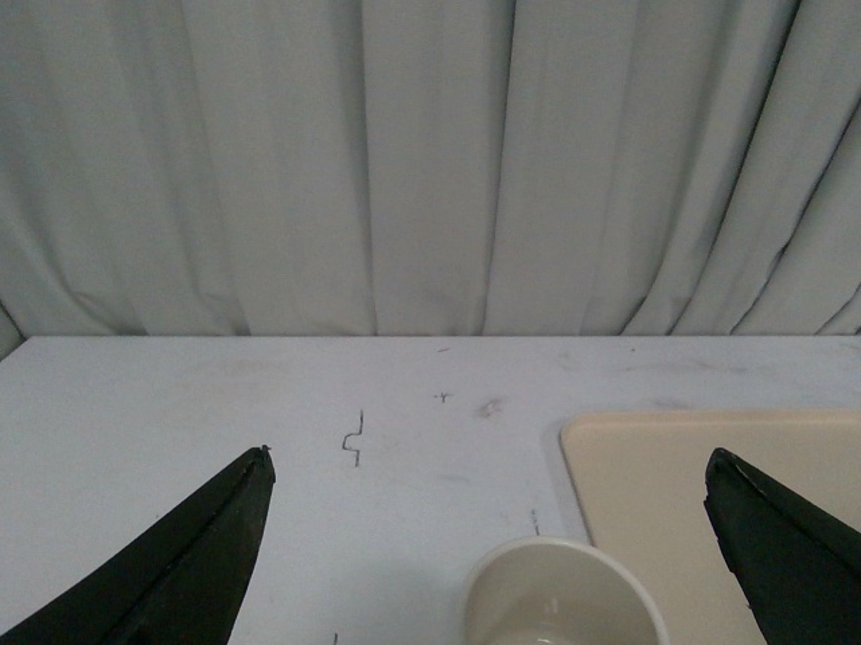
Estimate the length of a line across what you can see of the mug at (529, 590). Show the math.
Physical size ≈ 8.7 cm
Endpoints: (467, 590), (645, 590)
Size in the image = 645 − 467 = 178 px
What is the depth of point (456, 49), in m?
0.427
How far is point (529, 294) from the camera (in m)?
0.567
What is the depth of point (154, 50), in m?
0.433
